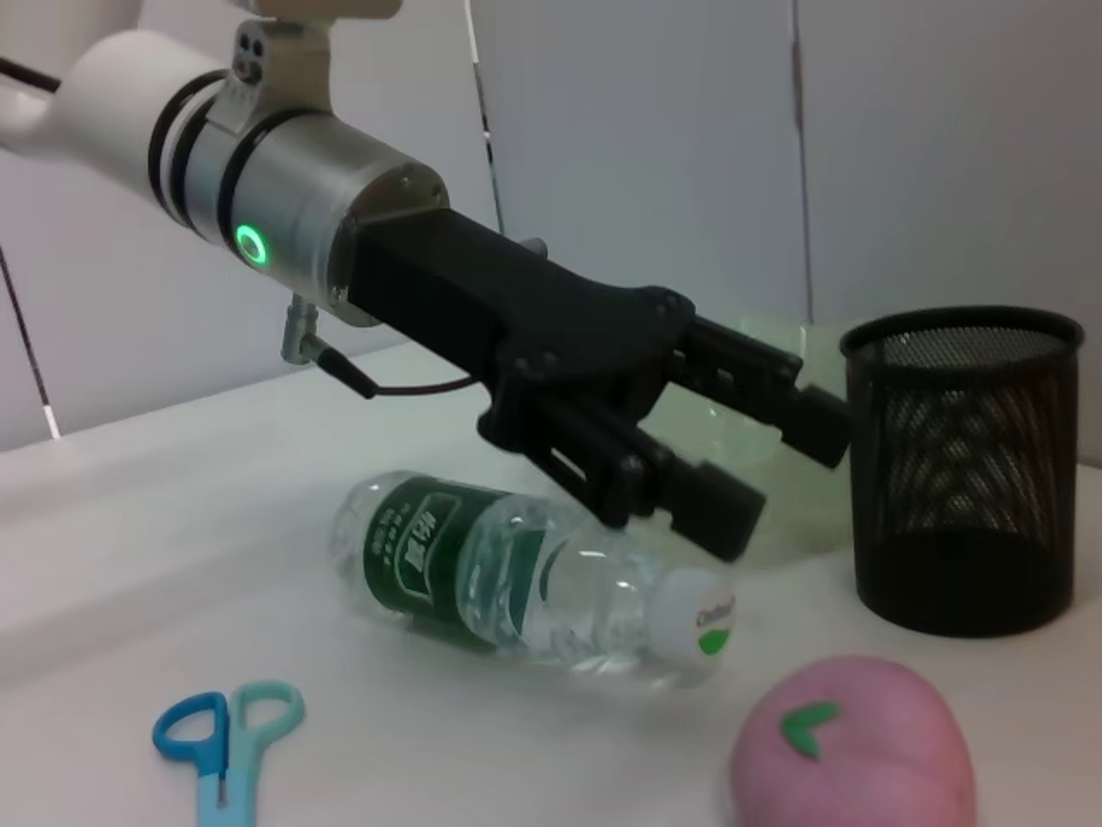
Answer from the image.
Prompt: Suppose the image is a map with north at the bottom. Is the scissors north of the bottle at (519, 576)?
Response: yes

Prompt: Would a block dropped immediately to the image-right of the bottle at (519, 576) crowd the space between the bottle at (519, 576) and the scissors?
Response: no

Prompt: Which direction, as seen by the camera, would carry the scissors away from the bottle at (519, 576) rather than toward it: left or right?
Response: left

